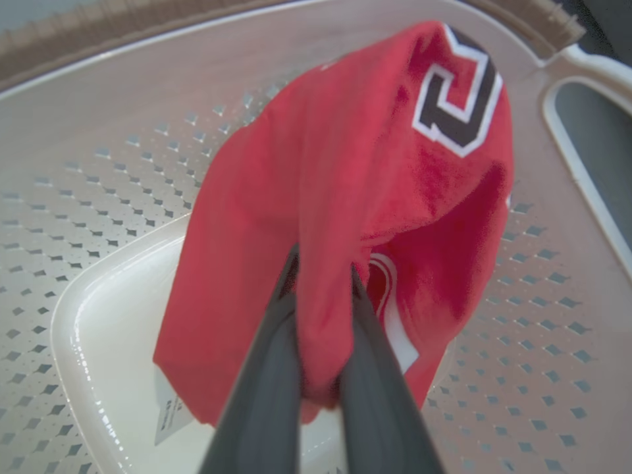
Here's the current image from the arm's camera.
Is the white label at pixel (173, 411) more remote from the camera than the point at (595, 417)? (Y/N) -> Y
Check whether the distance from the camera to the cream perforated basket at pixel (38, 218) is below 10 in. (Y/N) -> Y
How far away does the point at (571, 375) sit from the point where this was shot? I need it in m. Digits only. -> 0.143
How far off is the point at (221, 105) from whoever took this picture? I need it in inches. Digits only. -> 5.5
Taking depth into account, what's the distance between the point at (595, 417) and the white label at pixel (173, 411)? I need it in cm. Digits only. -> 23.3
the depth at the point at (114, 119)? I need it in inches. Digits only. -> 4.8
